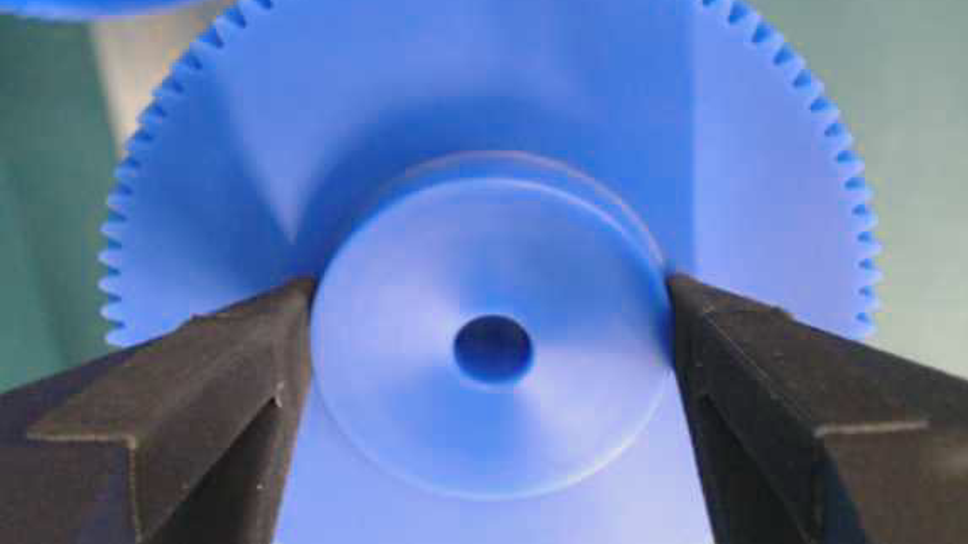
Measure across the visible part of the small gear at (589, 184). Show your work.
Physical size ≈ 8.9 cm
Edge pixels: (308, 408), (778, 35)
Size in the image = √((778 - 308)² + (408 - 35)²) = 600 px
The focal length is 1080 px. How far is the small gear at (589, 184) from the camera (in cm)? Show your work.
Distance = focal length × physical size / size in the image = 1080 × 8.9 / 600 = 16.0 cm
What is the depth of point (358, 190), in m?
0.161
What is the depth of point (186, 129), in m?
0.159
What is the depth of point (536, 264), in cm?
15.0
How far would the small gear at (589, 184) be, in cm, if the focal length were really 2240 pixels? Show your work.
Distance = focal length × physical size / size in the image = 2240 × 8.9 / 600 = 33.2 cm
